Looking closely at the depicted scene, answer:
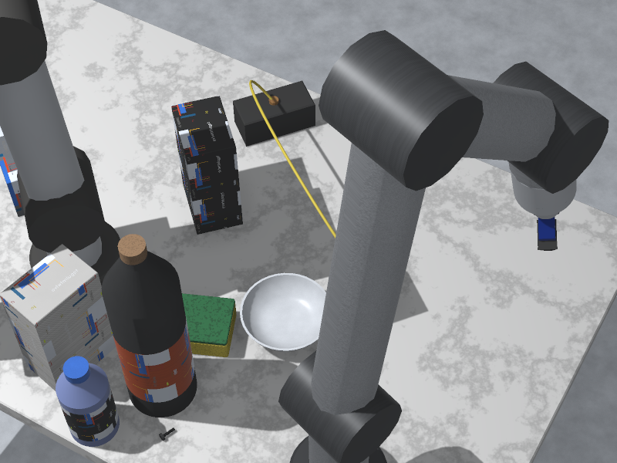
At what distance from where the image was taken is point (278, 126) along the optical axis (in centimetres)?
176.5

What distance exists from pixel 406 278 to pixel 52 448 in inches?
42.23

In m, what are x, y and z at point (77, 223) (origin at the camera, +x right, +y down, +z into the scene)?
(-0.289, -0.010, 1.499)

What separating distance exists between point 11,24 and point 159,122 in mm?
592

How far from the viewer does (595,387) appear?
2.474 m

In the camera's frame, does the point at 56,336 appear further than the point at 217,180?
No

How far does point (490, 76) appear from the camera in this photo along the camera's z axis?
9.834ft

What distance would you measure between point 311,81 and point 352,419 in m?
1.841

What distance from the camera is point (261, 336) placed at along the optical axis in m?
1.571

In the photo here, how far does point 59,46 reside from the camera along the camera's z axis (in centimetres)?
190.3

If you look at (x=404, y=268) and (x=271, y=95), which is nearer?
(x=404, y=268)

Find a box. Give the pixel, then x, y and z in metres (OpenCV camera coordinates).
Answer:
(208,163), at (-0.131, -0.088, 1.567)

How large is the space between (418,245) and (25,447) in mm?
1113

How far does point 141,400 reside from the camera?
4.875ft

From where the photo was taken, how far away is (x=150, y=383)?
4.726ft

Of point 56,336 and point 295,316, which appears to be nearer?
point 56,336

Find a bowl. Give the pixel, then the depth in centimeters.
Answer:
(283, 312), 159.9 centimeters

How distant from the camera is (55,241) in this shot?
4.968 feet

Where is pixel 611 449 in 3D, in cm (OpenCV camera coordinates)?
(60.5, 43.5, 239.1)
